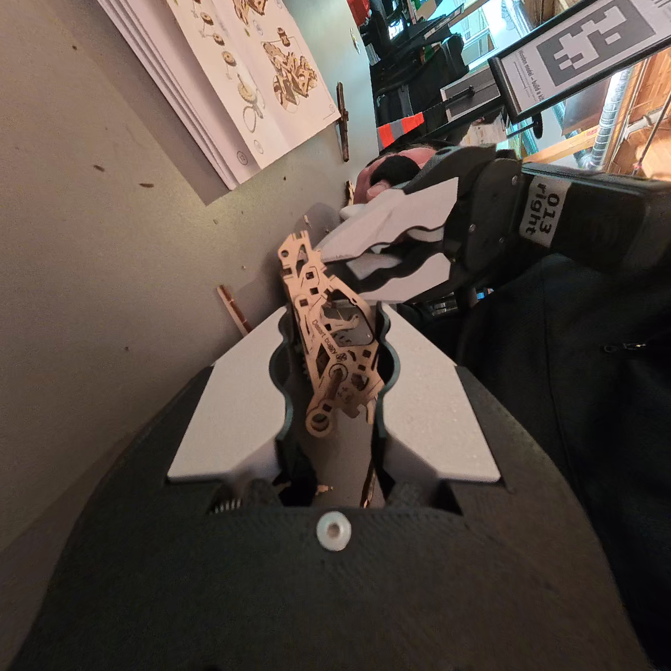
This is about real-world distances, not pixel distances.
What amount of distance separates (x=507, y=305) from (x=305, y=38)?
0.350 meters

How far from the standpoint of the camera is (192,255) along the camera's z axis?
0.389 ft

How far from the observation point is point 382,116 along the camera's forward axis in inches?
88.51

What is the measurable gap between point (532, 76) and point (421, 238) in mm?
762

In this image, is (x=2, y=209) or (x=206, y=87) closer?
(x=2, y=209)

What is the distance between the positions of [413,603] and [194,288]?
0.118 metres

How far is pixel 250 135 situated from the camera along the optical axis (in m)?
0.137

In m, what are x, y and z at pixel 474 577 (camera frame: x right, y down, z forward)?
(0.022, 0.038, 0.044)

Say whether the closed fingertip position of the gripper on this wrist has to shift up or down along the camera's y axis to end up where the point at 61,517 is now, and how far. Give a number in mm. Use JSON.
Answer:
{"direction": "down", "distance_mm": 61}

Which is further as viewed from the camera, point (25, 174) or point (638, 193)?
point (638, 193)

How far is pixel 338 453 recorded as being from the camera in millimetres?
183

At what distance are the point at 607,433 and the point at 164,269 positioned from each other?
0.314 meters

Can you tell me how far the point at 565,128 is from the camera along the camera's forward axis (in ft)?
14.090

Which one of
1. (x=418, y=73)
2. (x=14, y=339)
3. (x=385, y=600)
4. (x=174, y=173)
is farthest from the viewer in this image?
(x=418, y=73)

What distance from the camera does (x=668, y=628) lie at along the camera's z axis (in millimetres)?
191

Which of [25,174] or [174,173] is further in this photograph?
[174,173]

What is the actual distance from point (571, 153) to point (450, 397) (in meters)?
6.607

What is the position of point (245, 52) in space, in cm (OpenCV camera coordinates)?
(-5.5, -17.3, 17.3)

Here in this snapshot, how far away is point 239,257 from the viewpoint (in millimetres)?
143

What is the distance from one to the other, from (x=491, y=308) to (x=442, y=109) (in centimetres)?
201.2

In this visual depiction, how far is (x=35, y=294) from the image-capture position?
0.245ft

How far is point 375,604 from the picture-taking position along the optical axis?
4.1 centimetres

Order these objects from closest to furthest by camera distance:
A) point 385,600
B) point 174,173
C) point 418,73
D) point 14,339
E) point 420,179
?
point 385,600
point 14,339
point 174,173
point 420,179
point 418,73

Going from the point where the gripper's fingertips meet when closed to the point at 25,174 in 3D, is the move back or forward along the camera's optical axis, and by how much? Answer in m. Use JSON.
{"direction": "back", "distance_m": 0.074}

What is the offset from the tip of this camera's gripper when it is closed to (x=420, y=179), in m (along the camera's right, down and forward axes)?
(0.046, -0.069, 0.001)

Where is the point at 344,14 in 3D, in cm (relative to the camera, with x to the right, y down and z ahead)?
(1.4, -51.7, 45.3)

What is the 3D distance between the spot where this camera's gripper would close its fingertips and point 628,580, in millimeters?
286
